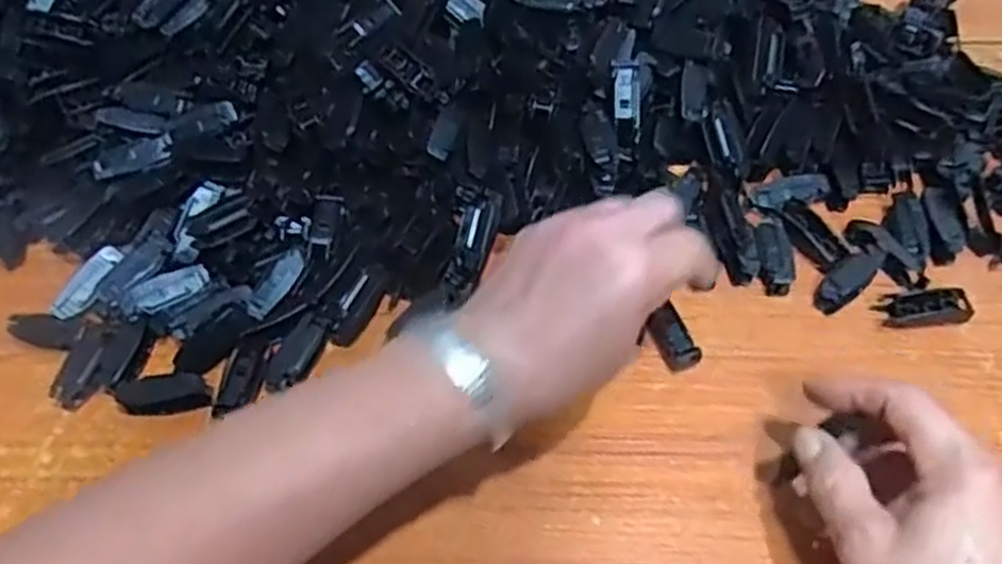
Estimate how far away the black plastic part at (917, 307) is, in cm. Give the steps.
Endpoints: (872, 309), (969, 301)
Actual span ≈ 5.5 cm
Span in pixels = √((969 - 872)² + (309 - 301)²) = 97 px
Focal length ≈ 790 px
Distance from the camera = focal length × actual span / span in pixels = 790 × 5.5 / 97 = 44.8 cm
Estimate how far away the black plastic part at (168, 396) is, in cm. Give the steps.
Endpoints: (116, 401), (211, 388)
Actual span ≈ 5.3 cm
Span in pixels = √((211 - 116)² + (401 - 388)²) = 96 px
Distance from the camera = focal length × actual span / span in pixels = 790 × 5.3 / 96 = 43.6 cm
